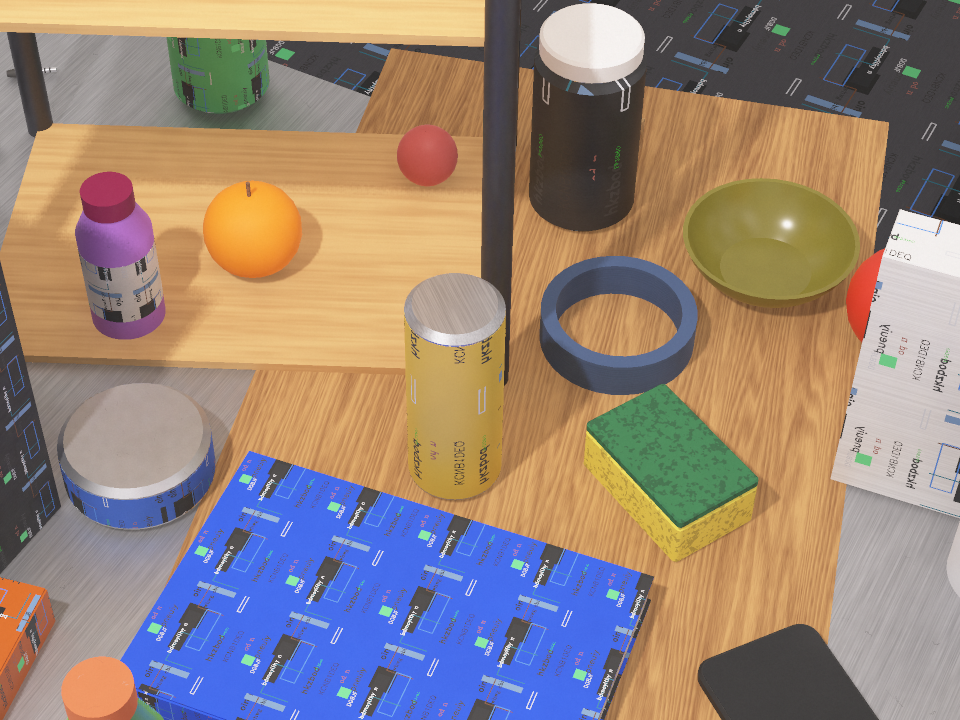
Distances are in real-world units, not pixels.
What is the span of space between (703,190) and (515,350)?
7.60 inches

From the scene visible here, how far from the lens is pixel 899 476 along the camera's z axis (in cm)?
103.5

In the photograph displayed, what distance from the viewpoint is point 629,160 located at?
1.163 meters

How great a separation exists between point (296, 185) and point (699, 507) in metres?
0.377

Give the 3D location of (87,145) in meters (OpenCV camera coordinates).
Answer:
(-0.262, -0.143, 1.242)

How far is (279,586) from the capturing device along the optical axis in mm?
978

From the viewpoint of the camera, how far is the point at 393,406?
3.589ft

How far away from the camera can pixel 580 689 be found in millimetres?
936

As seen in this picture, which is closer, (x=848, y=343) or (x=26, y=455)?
(x=26, y=455)

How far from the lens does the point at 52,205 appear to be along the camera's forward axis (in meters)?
1.201

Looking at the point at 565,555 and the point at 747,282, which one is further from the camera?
the point at 747,282

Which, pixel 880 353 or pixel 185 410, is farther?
pixel 185 410

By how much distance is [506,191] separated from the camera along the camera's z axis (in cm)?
99.1

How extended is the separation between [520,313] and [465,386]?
183mm

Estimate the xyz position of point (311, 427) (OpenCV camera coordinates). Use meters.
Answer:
(-0.098, 0.039, 1.082)

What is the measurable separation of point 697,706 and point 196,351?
1.220 ft

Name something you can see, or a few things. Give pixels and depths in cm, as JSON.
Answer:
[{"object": "book", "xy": [378, 613], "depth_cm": 96.7}, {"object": "sponge", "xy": [670, 472], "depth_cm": 101.4}]

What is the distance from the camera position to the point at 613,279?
1151 millimetres
